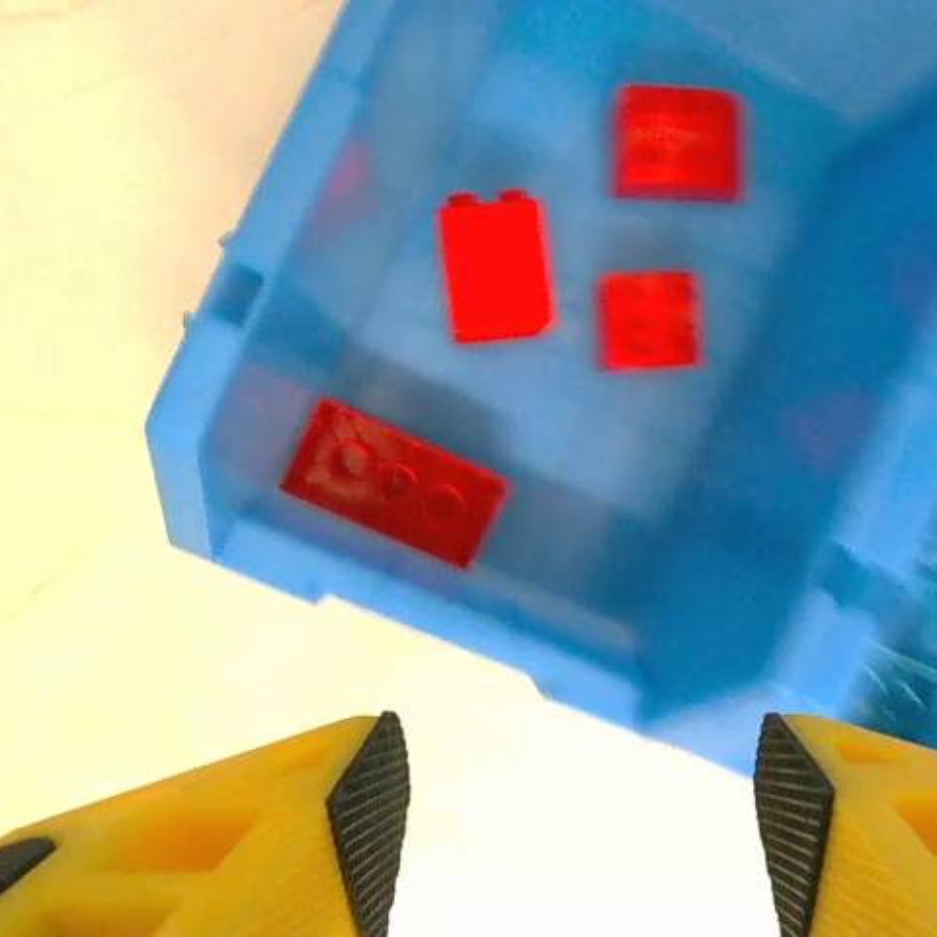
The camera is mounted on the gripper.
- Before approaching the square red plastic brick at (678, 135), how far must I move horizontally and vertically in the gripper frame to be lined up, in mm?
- The in-plane displacement from the gripper axis to the square red plastic brick at (678, 135) amounts to 34mm to the right and 61mm up.
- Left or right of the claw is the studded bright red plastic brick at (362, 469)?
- Left for the studded bright red plastic brick at (362, 469).
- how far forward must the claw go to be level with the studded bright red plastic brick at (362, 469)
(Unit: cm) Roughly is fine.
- The studded bright red plastic brick at (362, 469) is 14cm ahead.
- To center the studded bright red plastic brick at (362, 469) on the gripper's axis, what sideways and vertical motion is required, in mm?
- To center the studded bright red plastic brick at (362, 469) on the tool axis, the gripper moves 67mm to the left and 32mm down.
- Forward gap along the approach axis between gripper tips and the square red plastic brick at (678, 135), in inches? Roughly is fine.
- Approx. 8in.
